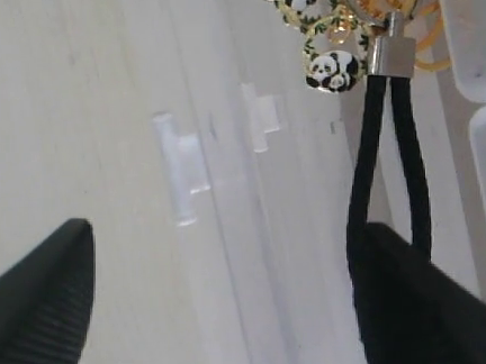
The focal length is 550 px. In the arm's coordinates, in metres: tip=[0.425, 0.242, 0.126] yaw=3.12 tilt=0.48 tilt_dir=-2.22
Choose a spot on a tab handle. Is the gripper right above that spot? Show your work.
Tab handle: at (177, 169)
Going straight down, the gripper lands at: (145, 189)
Error right in the picture: about 0.014 m
Error up in the picture: about 0.009 m
Picture right, in the arm's axes = (cos(yaw), sin(yaw)) = (cos(3.12), sin(3.12)) = (-1.000, 0.022)
Picture up, in the arm's axes = (-sin(yaw), cos(yaw)) = (-0.022, -1.000)
Move = error right * picture right + error up * picture up = 0.014 * (-1.000, 0.022) + 0.009 * (-0.022, -1.000) = (-0.014, -0.009) m
Goal = tip + move = (0.425, 0.242) + (-0.014, -0.009) = (0.411, 0.233) m
Length of the move = sqrt((-0.014)^2 + (-0.009)^2) = 0.017 m
Lined up (within 0.02 m)? 0.017 < 0.02, so yes
